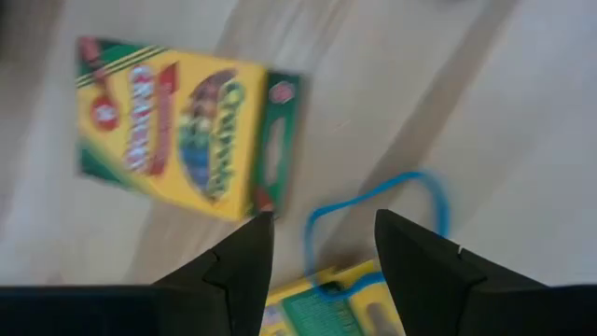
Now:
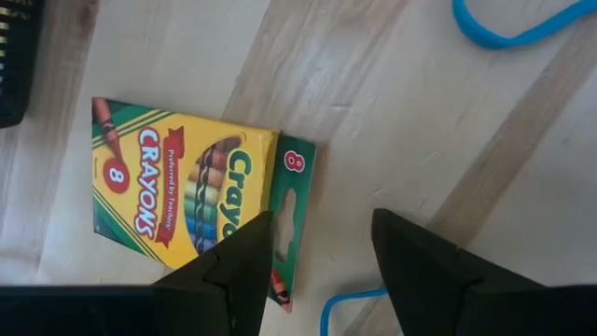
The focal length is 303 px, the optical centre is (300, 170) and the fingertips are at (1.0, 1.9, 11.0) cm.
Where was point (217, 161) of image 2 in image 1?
[211, 94]
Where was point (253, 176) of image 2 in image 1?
[245, 105]
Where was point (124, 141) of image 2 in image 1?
[114, 78]
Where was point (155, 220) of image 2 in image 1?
[146, 154]
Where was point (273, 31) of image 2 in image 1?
out of view
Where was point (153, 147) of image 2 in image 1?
[145, 83]
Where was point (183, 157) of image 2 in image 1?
[176, 91]
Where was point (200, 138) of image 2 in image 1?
[193, 73]
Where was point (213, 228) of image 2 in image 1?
[205, 157]
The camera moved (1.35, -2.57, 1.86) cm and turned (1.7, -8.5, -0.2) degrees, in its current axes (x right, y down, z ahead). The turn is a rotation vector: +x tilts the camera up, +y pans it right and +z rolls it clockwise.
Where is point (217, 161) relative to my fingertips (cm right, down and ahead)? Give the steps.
Match in image 1: (211, 94)
Lens distortion: small
Corrected for the turn = (211, 94) rotated by (-1.7, 8.5, 0.2) degrees = (259, 105)
Disparity in y = 105 - 161 = -56 px
Pixels from centre = 105 - 170 = -65 px
Depth = (focal length * move down - pixels from centre * move ahead) / disparity = (303 * (-2.57) - (-65) * 1.86) / (-56) = (-778.71 - (-120.9)) / (-56) = -657.81 / (-56) = 11.7 cm
Right of the camera = (x - centre x) * depth / focal length = (217 - 300) * 11.7 / 303 = -3.2 cm
Down from the camera = (y - centre y) * depth / focal length = (161 - 170) * 11.7 / 303 = -0.3 cm
Offset = (right, down, depth) - fingertips = (-3.2, -0.3, 11.7) - (1.0, 1.9, 11.0) = (-4.2, -2.2, 0.7) cm
Between the fingers? no
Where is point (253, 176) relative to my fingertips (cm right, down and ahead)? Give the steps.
Match in image 1: (245, 105)
Lens distortion: small
Corrected for the turn = (245, 105) rotated by (-1.7, 8.5, 0.2) degrees = (291, 115)
Disparity in y = 115 - 176 = -61 px
Pixels from centre = 115 - 170 = -55 px
Depth = (focal length * move down - pixels from centre * move ahead) / disparity = (303 * (-2.57) - (-55) * 1.86) / (-61) = (-778.71 - (-102.3)) / (-61) = -676.41 / (-61) = 11.1 cm
Right of the camera = (x - centre x) * depth / focal length = (253 - 300) * 11.1 / 303 = -1.7 cm
Down from the camera = (y - centre y) * depth / focal length = (176 - 170) * 11.1 / 303 = 0.2 cm
Offset = (right, down, depth) - fingertips = (-1.7, 0.2, 11.1) - (1.0, 1.9, 11.0) = (-2.7, -1.7, 0.1) cm
Between the fingers? maybe
